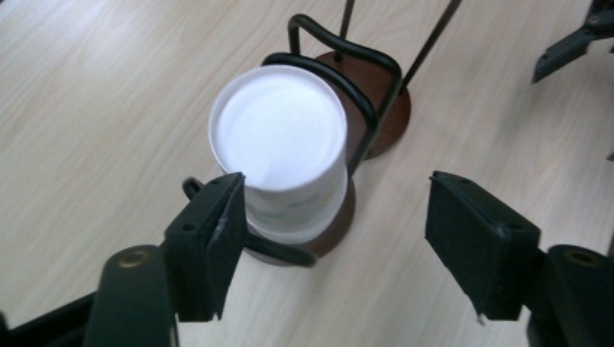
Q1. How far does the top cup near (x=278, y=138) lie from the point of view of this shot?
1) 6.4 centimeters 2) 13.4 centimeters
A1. 2

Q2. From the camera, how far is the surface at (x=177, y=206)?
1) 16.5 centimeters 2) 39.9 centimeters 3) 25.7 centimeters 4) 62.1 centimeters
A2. 3

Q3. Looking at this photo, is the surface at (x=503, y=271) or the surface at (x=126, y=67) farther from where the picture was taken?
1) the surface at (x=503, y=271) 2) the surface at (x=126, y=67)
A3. 2

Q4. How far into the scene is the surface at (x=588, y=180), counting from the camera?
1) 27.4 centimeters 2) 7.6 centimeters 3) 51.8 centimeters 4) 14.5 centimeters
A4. 1

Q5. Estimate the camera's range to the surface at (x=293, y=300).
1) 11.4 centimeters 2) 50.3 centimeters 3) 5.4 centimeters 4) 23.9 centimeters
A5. 4

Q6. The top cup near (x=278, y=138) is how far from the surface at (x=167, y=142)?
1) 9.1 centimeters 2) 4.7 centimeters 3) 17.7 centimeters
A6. 3

